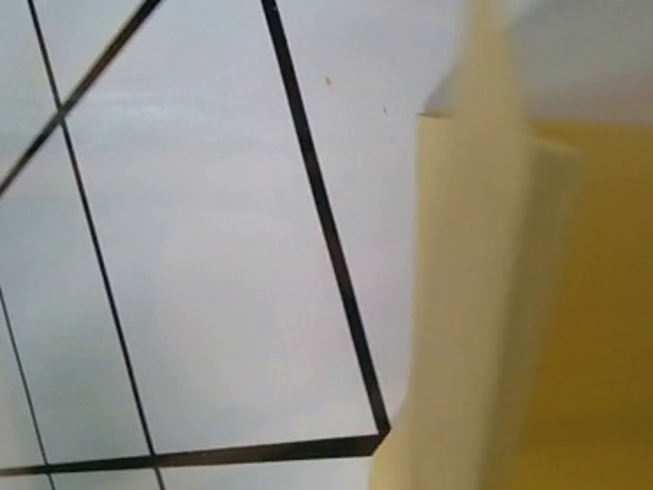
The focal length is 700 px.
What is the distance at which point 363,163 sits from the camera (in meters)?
0.115

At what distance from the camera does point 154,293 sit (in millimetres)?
179

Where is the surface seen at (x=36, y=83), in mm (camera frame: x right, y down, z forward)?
(-84, -46, 219)

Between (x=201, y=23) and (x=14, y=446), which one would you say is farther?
(x=14, y=446)

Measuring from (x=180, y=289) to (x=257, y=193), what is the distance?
4.2cm

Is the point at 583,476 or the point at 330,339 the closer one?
the point at 583,476

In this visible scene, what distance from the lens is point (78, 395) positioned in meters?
0.233

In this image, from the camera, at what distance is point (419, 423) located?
10.9cm

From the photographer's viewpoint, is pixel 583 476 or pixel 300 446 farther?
pixel 300 446

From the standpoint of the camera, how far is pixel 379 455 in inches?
4.75

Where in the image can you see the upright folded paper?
(467, 339)

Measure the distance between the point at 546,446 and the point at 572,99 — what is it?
0.148ft

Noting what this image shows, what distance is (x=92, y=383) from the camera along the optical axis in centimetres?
22.2

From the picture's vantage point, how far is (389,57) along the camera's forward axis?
0.352 ft

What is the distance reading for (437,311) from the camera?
0.104 meters

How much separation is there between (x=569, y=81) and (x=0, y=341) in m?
0.267

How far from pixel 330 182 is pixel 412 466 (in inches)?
1.96

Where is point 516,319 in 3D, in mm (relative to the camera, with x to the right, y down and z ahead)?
(25, 10, 90)
